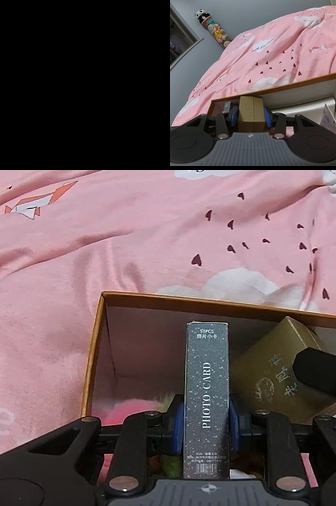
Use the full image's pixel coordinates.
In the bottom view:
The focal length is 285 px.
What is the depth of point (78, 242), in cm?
25.7
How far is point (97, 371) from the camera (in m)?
0.142
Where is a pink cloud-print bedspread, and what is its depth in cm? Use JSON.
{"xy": [131, 212], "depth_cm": 32.5}
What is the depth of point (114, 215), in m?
0.315
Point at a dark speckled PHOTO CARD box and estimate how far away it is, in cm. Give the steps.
Location: (207, 384)
Edge pixels: (184, 400), (229, 401)
Apparent size = √((229 − 184)² + (401 − 400)²) = 45 px
Real size ≈ 2.2 cm
Depth = focal length × real size ÷ apparent size = 285 × 2.2 ÷ 45 = 13.9 cm
